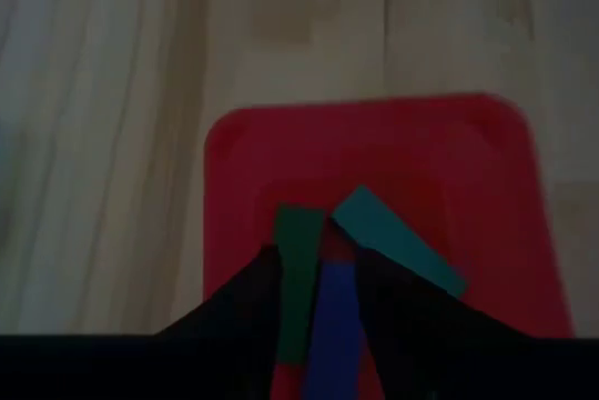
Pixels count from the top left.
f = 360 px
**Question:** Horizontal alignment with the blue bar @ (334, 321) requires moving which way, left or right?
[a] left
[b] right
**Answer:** [b]

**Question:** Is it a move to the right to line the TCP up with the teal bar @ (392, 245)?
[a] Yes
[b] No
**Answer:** [a]

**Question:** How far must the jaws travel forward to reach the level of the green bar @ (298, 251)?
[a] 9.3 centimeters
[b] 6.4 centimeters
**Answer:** [b]

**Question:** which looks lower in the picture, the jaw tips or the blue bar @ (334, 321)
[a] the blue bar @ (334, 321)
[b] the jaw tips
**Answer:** [a]

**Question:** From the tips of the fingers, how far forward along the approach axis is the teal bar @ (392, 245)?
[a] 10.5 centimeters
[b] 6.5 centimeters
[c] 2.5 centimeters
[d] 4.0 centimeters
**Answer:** [b]

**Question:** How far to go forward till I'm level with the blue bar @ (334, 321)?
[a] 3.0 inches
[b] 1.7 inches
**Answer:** [b]

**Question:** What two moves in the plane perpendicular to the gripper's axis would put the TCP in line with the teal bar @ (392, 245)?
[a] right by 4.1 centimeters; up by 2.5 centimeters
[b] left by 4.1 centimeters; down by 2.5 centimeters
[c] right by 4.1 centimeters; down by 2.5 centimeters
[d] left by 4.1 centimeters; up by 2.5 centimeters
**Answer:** [c]

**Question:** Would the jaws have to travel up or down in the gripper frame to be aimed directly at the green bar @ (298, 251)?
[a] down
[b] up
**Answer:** [a]

